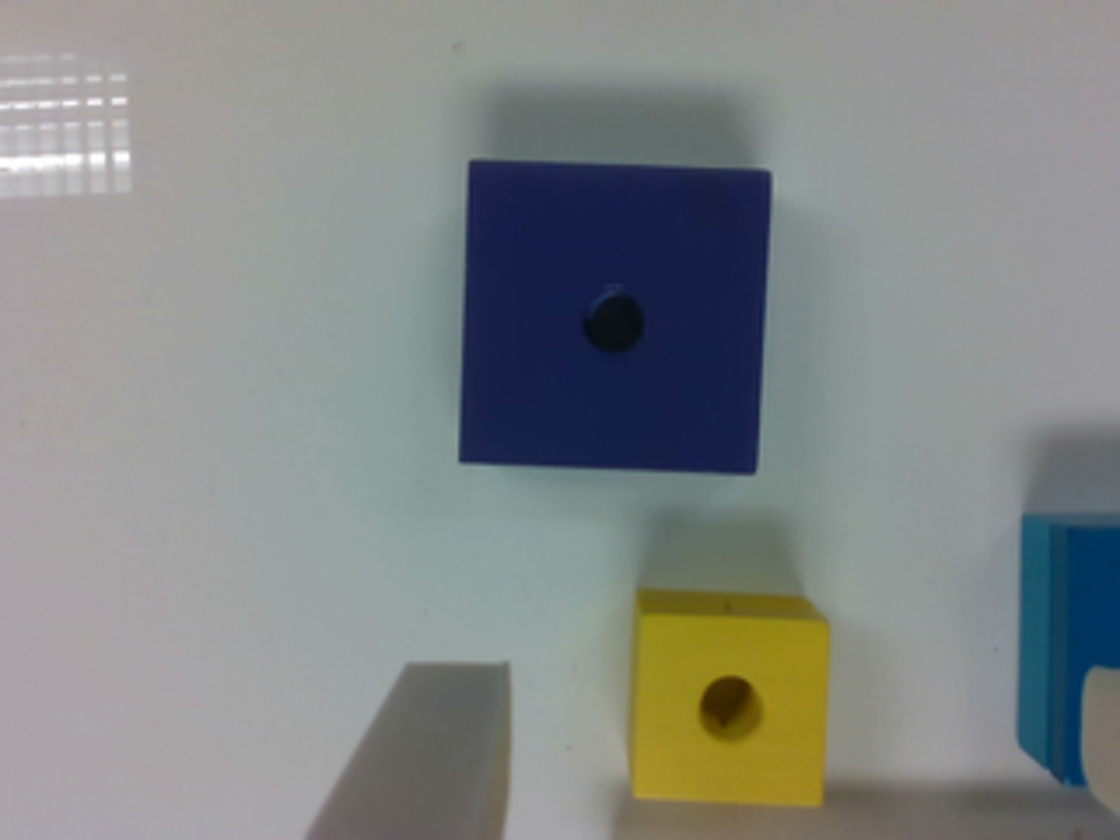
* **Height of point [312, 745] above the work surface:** 0.0 inches
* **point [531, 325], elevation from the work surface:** 1.1 inches
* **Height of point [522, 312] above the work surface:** 1.1 inches
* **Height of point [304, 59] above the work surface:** 0.0 inches
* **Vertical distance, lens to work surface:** 12.2 inches
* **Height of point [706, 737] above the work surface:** 1.2 inches
